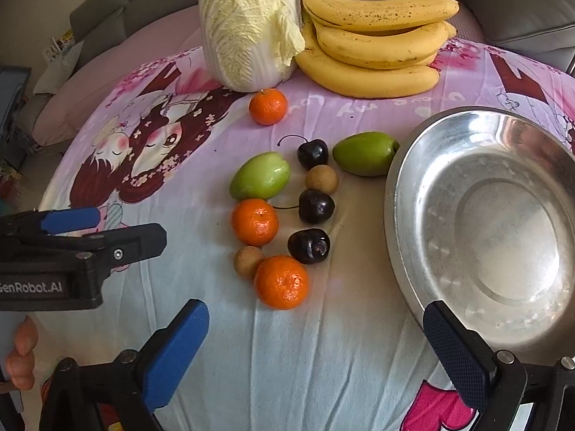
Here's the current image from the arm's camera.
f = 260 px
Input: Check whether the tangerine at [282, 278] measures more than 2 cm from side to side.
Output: yes
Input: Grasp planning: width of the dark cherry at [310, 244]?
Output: 3.0 cm
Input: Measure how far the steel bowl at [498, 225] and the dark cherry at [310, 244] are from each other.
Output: 15.9 cm
